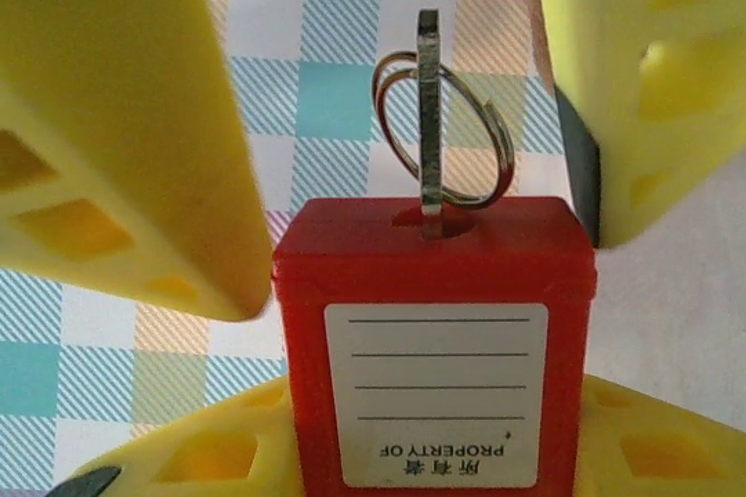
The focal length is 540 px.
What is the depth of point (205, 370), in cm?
63.9
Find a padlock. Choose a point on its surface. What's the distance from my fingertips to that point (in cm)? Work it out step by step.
Where the fingertips would meet: at (438, 407), depth ≈ 9.3 cm
Padlock: at (437, 311), depth ≈ 6.4 cm
Ahead = object depth - fingertip depth = 6.4 - 9.3 = -2.9 cm
Right of the fingertips ≈ 0.0 cm
Down from the fingertips ≈ -2.2 cm
Distance = √(ahead² + right² + down²) = √((-2.9)² + 0.0² + (-2.2)²) = 3.6 cm
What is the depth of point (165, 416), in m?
0.640
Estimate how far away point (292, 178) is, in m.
0.634
